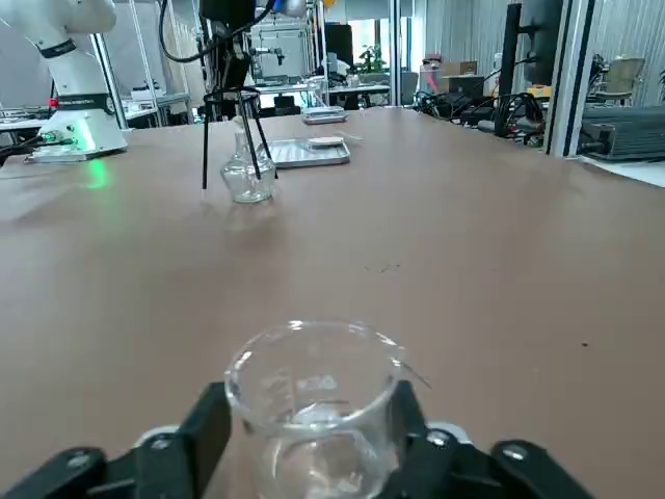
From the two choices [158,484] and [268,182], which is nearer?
[158,484]

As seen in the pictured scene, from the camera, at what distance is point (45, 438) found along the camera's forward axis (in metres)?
0.203

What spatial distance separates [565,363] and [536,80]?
1.342 m

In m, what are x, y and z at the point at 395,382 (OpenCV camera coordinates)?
(0.021, 0.045, 0.139)

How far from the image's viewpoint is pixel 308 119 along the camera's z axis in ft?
4.518

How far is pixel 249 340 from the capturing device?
0.885 feet

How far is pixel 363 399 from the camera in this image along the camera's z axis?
182mm

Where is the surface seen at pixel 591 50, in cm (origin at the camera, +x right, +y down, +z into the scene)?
(39.5, -30.8, 61.2)

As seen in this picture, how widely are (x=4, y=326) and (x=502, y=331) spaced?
36.3 centimetres

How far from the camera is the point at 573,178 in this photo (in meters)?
0.579

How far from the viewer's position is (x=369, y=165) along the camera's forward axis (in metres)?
0.737

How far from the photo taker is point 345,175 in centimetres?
68.1

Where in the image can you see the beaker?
[313,401]

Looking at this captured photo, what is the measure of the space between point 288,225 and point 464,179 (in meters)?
0.300

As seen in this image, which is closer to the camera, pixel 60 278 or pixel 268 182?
pixel 60 278

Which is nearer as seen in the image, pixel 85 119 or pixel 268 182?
pixel 268 182

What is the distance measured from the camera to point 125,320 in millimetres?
302

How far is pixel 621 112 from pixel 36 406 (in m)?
1.022
